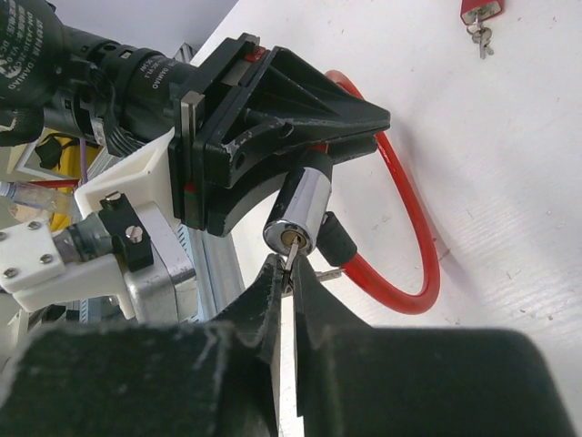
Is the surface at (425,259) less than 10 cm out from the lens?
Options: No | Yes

No

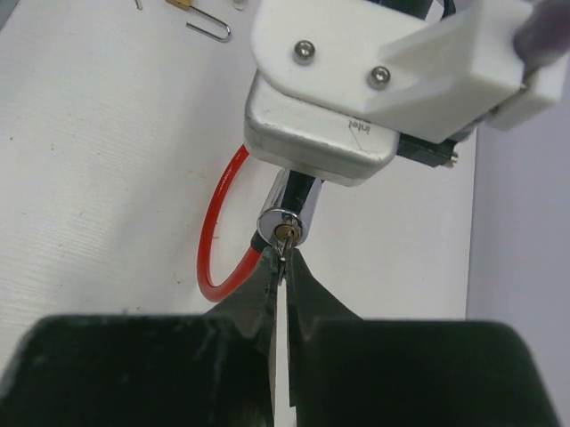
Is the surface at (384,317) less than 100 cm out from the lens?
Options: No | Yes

Yes

